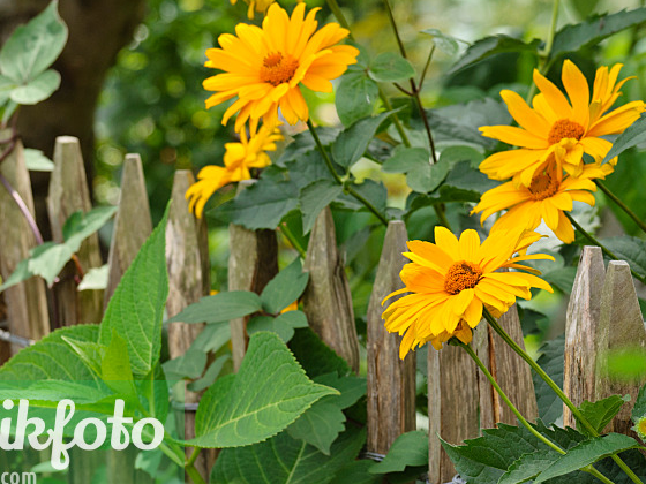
### What would the heliopsis flower @ x=459, y=285 measure tip to tip? [m] Round it.
0.08

### What depth would a depth sensor at the camera report for the flower stem @ x=563, y=396? [m] Round it.
0.55

### ok so the wooden plank @ x=389, y=423 and the heliopsis flower @ x=459, y=285, which one is further away from the camera in this shot
wooden plank

### Depth of the green stem @ x=545, y=438 from the viewer? [m] Round it.
0.55

